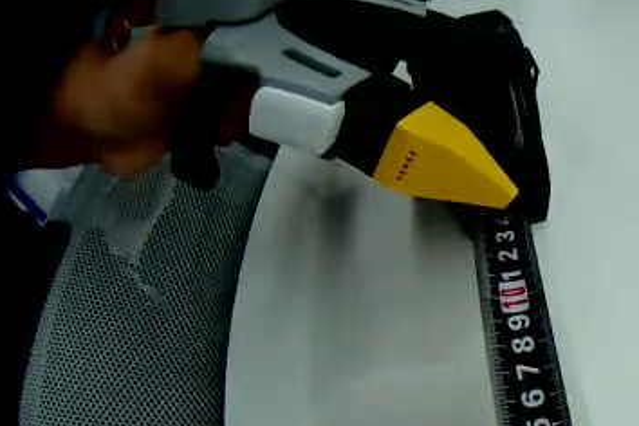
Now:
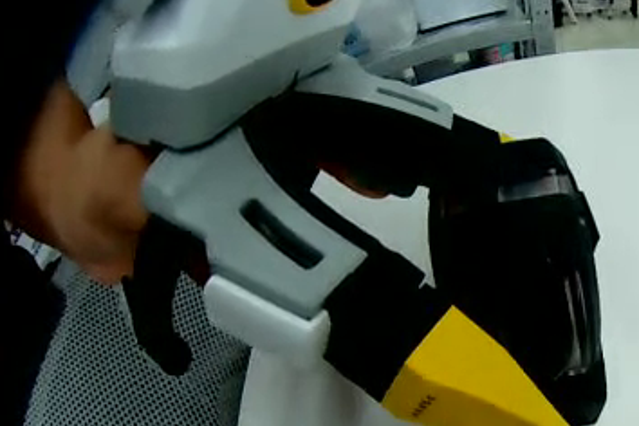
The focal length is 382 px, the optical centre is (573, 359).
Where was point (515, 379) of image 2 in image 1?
[470, 143]
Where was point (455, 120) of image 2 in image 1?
[429, 12]
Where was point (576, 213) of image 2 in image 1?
[520, 49]
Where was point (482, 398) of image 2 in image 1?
[445, 150]
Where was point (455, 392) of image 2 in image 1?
[426, 146]
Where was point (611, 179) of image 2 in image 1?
[567, 62]
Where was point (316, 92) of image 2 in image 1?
out of view
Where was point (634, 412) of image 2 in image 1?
[579, 213]
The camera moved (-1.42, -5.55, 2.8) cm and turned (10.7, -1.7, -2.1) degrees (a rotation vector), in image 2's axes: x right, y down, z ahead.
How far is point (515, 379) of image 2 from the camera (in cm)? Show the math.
Same point in image 1: (470, 143)
Lens distortion: too large to triangulate
Depth ≈ 9.2 cm
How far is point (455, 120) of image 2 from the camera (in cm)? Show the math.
Same point in image 1: (429, 12)
Lens distortion: too large to triangulate
Depth ≈ 12.3 cm
